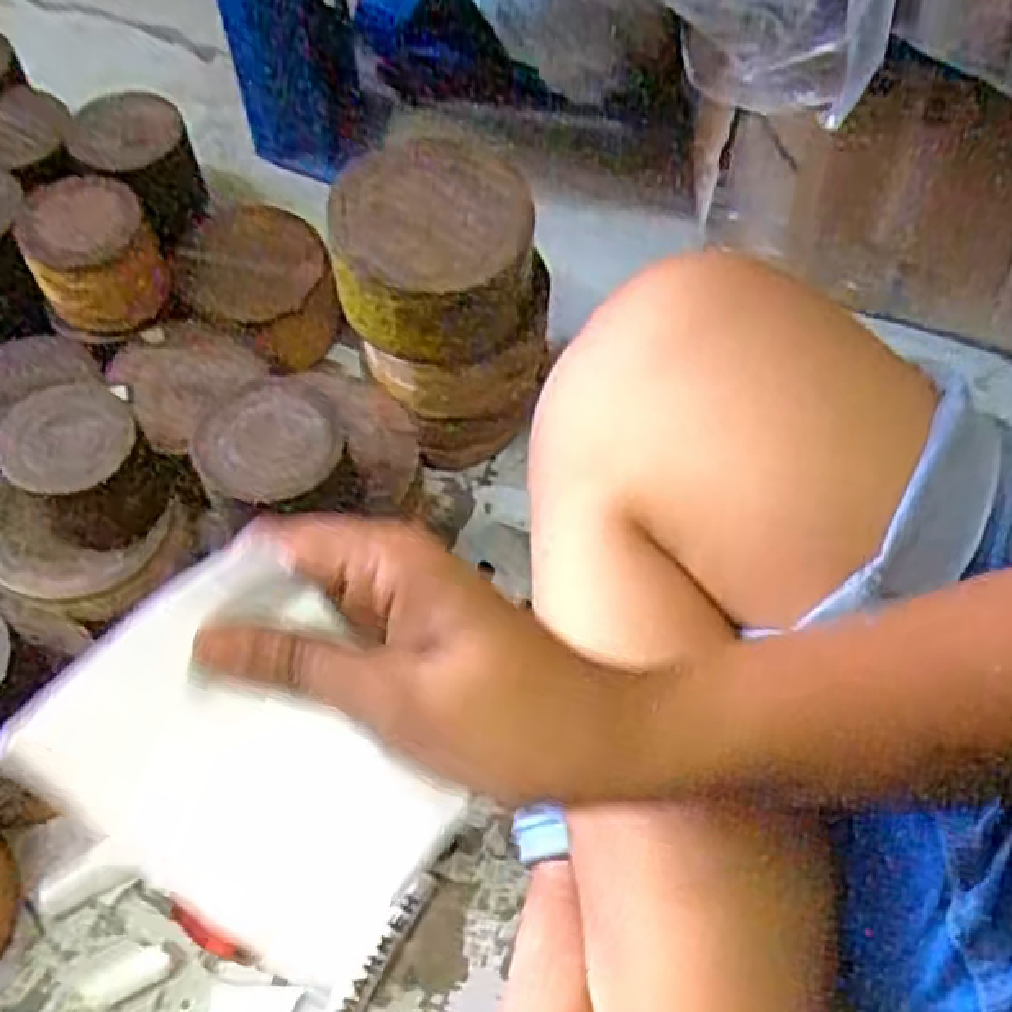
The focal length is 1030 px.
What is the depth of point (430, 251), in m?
0.492
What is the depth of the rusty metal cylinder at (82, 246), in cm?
56.4
